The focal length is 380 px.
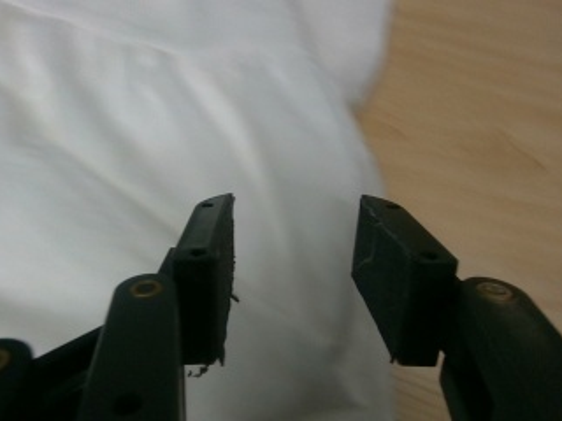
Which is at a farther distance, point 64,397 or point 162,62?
point 162,62

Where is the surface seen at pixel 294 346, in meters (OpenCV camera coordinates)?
(0.005, 0.052, 0.146)

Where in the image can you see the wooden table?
[518,123]

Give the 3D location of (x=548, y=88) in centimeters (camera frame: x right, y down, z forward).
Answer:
(14.5, -6.6, 21.5)

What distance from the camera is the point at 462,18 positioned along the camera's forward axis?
24.1 centimetres

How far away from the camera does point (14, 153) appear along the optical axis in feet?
0.56

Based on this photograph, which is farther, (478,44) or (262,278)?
(478,44)

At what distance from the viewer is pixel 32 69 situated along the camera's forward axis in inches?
7.82

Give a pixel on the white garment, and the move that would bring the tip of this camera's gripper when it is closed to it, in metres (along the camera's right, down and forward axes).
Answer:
(60,139), offset (-0.108, -0.041, 0.063)

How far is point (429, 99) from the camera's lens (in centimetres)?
20.6

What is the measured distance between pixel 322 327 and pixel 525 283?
8.6 centimetres

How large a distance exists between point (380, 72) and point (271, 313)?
145 millimetres

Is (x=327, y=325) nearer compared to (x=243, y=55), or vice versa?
(x=327, y=325)

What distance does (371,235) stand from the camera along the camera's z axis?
0.10 metres

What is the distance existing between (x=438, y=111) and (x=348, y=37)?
0.228 feet

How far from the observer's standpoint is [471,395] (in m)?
0.07

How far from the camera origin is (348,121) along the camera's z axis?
0.20 meters

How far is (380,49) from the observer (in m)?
0.22

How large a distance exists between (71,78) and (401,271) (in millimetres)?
199
